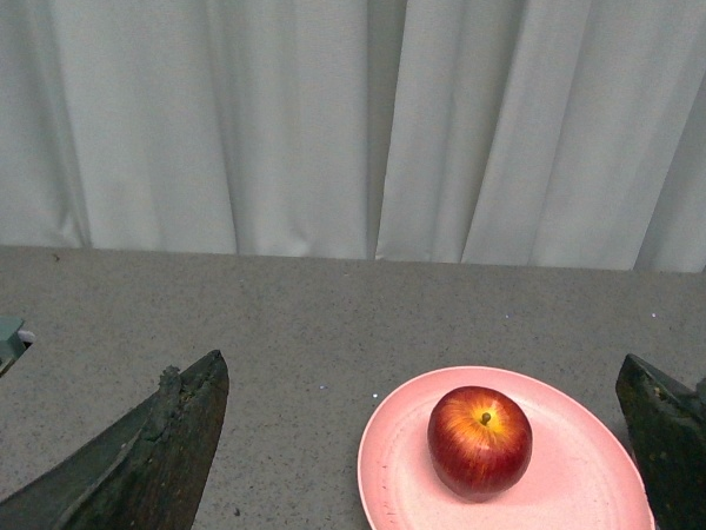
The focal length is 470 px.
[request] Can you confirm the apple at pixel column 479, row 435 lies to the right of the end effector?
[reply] yep
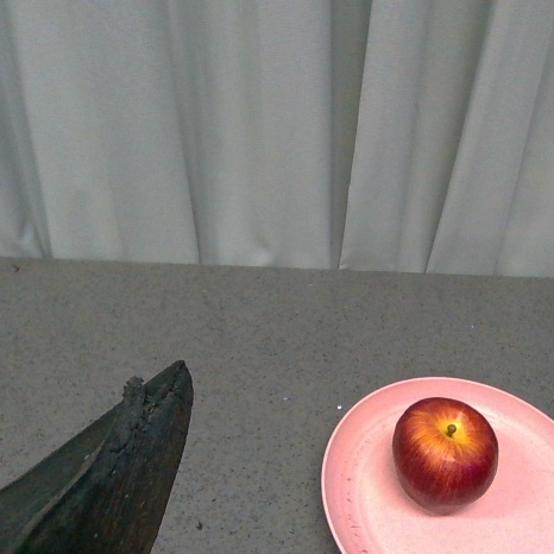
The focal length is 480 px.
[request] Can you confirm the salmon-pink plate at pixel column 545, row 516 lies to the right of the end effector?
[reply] yep
